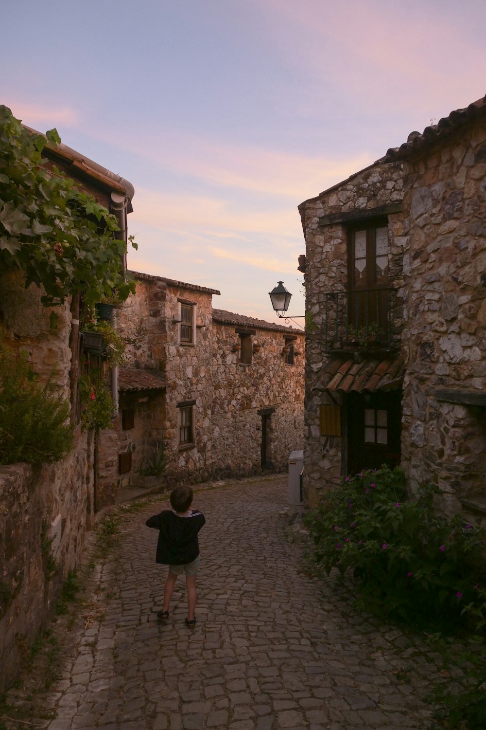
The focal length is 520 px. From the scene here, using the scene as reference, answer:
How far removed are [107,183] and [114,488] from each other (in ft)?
20.3

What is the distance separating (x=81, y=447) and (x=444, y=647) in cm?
492

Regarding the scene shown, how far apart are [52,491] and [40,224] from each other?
7.36 ft

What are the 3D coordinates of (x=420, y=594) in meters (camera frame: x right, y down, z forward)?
(1.59, 2.06, 4.70)

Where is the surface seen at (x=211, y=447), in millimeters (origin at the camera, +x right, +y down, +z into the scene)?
(-934, 2416, 15367)

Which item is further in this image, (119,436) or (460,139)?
(119,436)

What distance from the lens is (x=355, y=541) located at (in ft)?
17.4

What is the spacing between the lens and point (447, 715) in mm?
3369

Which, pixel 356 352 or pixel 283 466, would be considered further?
pixel 283 466

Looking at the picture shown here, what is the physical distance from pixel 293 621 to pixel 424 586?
128cm

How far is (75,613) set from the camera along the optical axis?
16.5ft

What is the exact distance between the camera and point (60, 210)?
4.09 metres

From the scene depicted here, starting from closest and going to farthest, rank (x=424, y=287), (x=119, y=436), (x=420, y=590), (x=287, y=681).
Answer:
(x=287, y=681)
(x=420, y=590)
(x=424, y=287)
(x=119, y=436)

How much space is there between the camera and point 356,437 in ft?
28.8

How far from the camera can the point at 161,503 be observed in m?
11.4

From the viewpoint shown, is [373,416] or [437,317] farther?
[373,416]

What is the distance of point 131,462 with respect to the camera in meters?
12.7

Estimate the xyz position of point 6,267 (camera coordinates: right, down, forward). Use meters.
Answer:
(-1.92, -0.79, 4.24)

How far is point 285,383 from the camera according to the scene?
19578 millimetres

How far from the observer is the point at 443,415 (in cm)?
518

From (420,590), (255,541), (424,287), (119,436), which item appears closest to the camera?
(420,590)

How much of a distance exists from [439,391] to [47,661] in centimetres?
414

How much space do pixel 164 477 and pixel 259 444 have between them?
5403mm
